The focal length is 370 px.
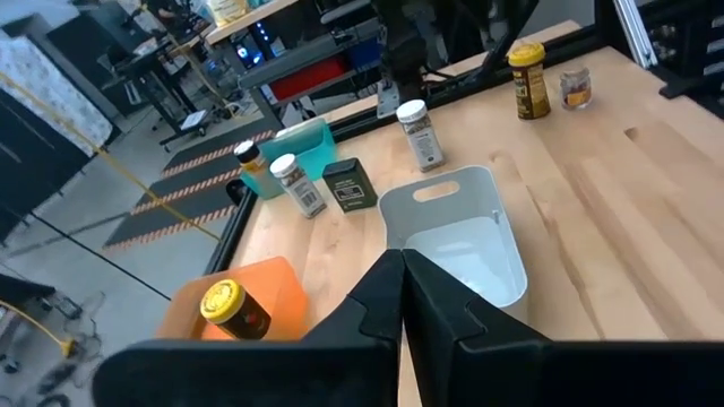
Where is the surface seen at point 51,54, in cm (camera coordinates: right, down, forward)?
(-389.2, -189.1, 450.8)

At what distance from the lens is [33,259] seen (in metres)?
3.48

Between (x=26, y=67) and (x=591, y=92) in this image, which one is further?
(x=26, y=67)

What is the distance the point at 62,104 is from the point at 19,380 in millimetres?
3870

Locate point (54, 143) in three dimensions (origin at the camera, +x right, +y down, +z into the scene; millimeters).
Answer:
(-3797, -785, 4441)

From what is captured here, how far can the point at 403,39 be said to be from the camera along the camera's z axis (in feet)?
2.14

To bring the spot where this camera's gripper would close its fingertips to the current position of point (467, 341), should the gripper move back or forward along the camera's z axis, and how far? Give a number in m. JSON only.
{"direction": "back", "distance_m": 0.052}

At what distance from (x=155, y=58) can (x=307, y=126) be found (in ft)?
11.99

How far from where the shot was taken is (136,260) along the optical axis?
8.528ft

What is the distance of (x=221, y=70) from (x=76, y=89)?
2.28 metres

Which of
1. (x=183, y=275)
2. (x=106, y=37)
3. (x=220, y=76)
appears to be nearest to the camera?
(x=183, y=275)

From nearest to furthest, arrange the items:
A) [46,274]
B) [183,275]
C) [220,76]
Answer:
[183,275] → [46,274] → [220,76]

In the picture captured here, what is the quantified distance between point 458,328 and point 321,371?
0.03 metres

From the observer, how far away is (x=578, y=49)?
66.3cm

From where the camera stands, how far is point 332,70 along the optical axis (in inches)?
92.58

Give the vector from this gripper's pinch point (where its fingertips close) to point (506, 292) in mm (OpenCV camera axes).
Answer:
(139, 71, 277)

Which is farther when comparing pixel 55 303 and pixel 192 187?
pixel 192 187

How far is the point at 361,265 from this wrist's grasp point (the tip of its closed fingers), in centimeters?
39.9

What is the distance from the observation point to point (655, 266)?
343 mm

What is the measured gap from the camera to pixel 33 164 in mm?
4053

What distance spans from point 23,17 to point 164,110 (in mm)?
2108

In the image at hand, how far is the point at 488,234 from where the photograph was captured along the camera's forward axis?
17.82 inches

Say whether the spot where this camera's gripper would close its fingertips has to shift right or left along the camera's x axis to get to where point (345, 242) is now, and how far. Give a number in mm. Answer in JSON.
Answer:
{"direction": "left", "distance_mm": 39}

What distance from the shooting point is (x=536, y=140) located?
0.54 m

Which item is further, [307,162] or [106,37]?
[106,37]

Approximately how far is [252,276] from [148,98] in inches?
164.91

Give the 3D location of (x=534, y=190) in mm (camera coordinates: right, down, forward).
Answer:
(220, -22, 475)
